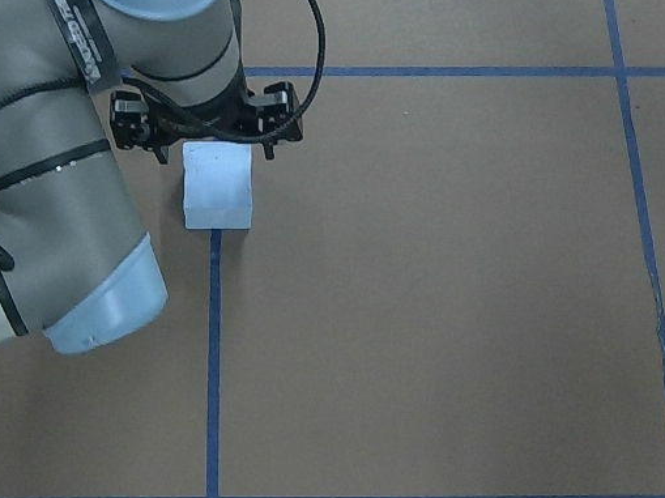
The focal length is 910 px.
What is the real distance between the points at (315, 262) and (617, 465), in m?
0.306
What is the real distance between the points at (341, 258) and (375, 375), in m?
0.108
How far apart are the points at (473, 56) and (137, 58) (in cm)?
47.5
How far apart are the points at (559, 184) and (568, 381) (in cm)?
18.3
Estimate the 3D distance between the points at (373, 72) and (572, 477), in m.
0.407
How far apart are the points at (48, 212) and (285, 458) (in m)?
0.369
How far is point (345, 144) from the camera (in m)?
0.873
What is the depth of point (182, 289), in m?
0.820
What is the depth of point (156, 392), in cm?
78.9
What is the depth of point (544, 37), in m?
0.919
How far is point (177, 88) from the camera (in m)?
0.591
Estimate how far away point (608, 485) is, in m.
0.767
